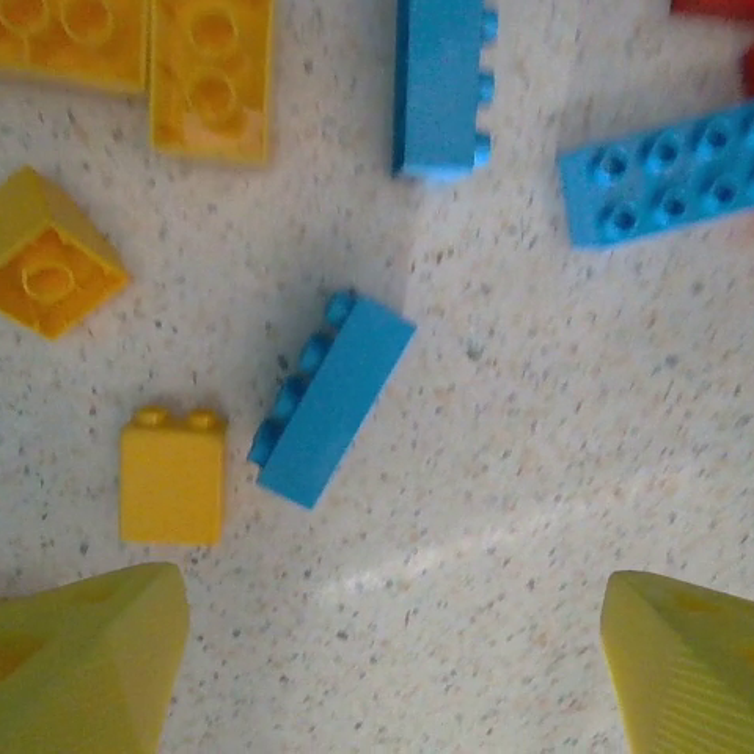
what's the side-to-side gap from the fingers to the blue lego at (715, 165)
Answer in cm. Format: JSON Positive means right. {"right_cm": 9.6}
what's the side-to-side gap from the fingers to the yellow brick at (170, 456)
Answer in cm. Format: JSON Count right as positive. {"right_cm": -7.0}
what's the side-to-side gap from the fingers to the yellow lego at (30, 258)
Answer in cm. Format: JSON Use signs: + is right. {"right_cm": -10.2}
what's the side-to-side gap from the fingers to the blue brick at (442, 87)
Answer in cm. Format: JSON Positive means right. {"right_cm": 1.2}
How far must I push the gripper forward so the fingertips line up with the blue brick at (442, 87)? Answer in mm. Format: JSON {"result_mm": 111}
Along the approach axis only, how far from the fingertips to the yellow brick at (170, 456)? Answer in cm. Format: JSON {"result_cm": 9.0}
